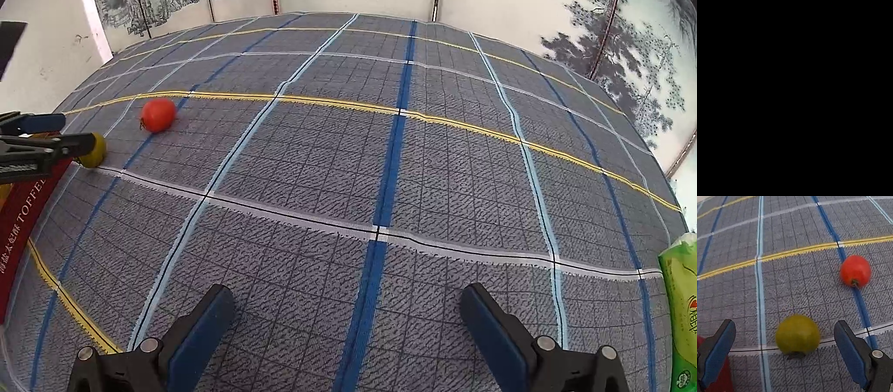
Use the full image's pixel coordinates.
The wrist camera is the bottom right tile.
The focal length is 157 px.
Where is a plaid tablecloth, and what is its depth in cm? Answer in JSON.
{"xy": [809, 221], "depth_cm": 22.4}
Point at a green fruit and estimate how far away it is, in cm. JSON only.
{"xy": [797, 334], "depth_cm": 11.4}
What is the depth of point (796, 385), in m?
0.12
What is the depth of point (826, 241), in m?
0.20
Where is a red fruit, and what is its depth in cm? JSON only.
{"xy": [855, 270], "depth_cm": 13.7}
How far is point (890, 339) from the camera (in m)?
0.12
